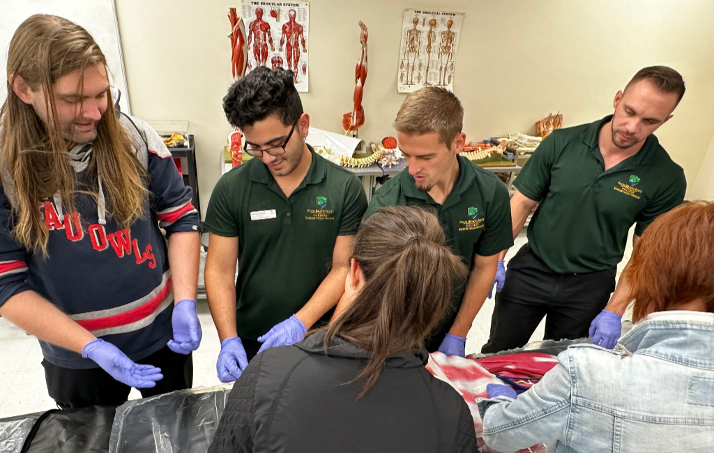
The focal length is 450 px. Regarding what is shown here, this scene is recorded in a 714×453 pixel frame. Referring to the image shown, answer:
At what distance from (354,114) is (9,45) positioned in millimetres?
2657

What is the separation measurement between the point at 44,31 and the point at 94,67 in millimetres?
118

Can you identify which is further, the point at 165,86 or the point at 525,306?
the point at 165,86

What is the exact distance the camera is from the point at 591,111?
4.11 m

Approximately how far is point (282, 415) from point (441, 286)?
0.37m

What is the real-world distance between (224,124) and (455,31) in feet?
6.38

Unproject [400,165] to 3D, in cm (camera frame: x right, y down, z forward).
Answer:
(33, -46, 339)

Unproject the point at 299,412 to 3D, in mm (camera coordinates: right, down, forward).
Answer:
(-101, 327, 798)

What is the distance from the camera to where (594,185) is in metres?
1.85

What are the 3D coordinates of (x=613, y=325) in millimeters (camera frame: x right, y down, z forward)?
(1018, 392, 1807)

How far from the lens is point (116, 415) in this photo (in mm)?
1233

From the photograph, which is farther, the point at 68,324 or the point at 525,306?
the point at 525,306

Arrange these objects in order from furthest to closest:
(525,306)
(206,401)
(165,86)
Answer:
(165,86) > (525,306) > (206,401)

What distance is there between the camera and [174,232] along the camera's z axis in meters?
1.50

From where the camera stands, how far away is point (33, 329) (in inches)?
48.0

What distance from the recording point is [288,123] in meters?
1.37

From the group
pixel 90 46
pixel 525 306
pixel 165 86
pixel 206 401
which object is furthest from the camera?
pixel 165 86

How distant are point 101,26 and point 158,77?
45 centimetres

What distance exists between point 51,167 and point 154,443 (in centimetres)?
75

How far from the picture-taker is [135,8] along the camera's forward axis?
3.07 meters

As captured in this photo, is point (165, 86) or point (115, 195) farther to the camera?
point (165, 86)

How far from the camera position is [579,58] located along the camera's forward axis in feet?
12.7

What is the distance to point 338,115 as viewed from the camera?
3723 mm
